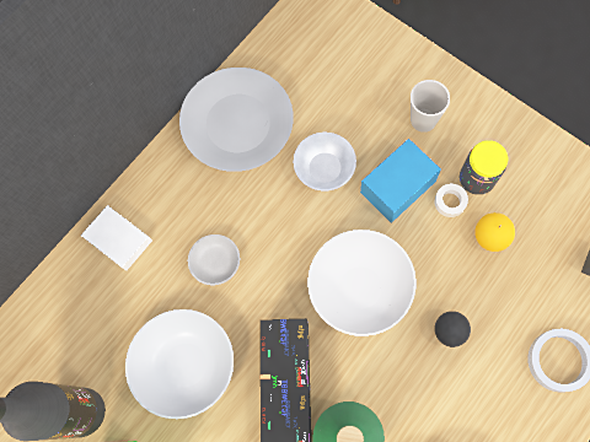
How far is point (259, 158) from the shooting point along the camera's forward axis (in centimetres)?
116.6

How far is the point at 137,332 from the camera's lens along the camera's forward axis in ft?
3.65

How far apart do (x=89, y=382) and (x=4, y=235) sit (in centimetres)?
26.6

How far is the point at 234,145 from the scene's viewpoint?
3.906ft

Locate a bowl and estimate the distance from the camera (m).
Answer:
(361, 283), 1.109 m

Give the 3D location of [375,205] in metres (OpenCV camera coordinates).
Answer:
(0.136, -0.026, 1.137)

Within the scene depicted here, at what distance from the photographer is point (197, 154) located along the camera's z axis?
1.17 metres

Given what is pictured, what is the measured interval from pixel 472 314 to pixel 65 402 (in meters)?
0.62

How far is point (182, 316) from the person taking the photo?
1082mm

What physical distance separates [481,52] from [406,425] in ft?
5.08

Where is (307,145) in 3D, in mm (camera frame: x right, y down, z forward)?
(23, -129, 1164)

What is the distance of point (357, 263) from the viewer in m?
1.12

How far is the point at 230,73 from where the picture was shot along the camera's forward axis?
3.977 feet

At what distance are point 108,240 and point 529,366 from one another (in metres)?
0.71

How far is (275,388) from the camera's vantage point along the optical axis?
1.00 m
